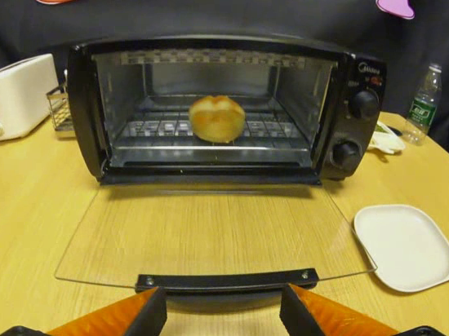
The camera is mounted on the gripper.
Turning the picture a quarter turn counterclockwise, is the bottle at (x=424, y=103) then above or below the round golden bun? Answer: above
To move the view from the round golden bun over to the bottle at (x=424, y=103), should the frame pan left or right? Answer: right
